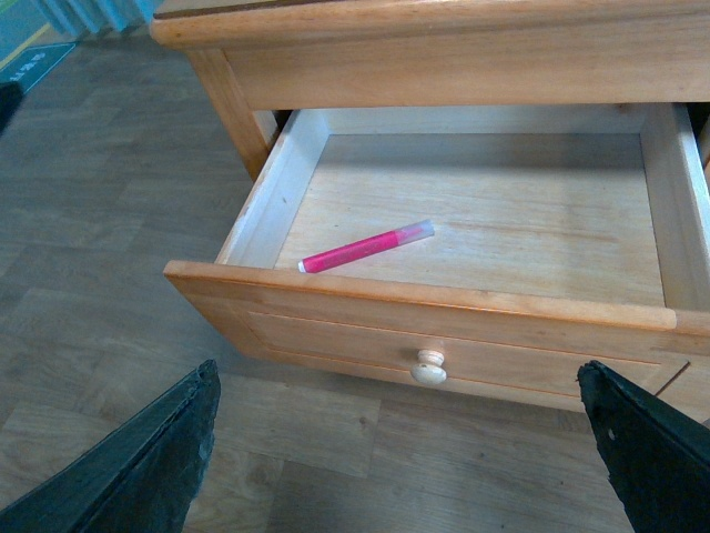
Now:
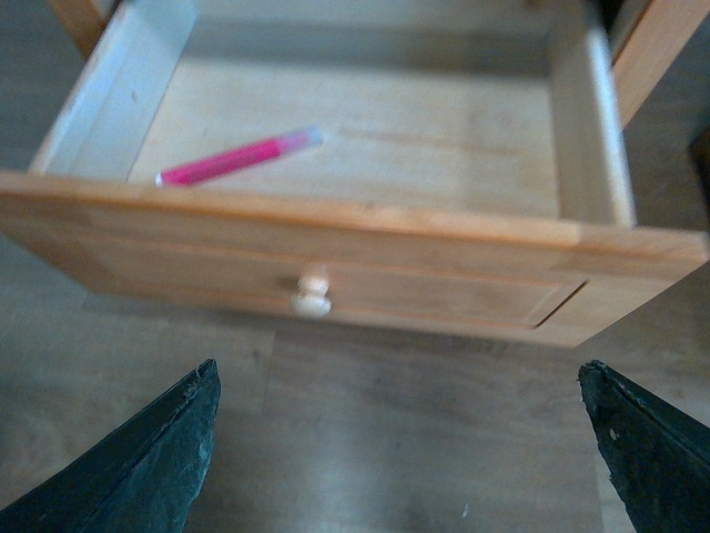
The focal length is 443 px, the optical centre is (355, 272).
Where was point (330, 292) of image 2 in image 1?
[445, 363]
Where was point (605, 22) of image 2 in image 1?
[696, 125]
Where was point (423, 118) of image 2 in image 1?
[524, 210]
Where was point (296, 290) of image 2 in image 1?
[416, 360]
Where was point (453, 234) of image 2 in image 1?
[556, 318]
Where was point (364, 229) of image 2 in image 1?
[479, 312]
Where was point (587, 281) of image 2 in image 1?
[689, 363]
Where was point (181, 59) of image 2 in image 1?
[316, 169]
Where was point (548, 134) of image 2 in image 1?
[647, 222]
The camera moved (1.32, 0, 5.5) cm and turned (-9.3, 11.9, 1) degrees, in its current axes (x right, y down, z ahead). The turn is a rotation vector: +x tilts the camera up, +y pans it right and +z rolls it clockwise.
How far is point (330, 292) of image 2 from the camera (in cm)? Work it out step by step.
In image 1: (445, 363)
Lens distortion: small
Without the rotation = (445, 363) rotated by (9.3, -11.9, -1) degrees = (352, 288)
Disparity in x = 352 - 330 = 22 px
Pixels from centre = 352 - 355 = -3 px
Depth = (focal length * move right - pixels from centre * move ahead) / disparity = (443 * 1.32 - (-3) * 5.5) / 22 = (584.76 - (-16.5)) / 22 = 601.26 / 22 = 27.3 cm
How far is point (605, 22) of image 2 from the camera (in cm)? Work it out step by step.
In image 1: (696, 125)
Lens distortion: small
Without the rotation = (696, 125) rotated by (9.3, -11.9, -1) degrees = (581, 60)
Disparity in y = 60 - 22 = 38 px
Pixels from centre = 60 - 272 = -212 px
Depth = (focal length * move down - pixels from centre * move ahead) / disparity = (443 * 0 - (-212) * 5.5) / 38 = (0 - (-1166)) / 38 = 1166 / 38 = 30.7 cm
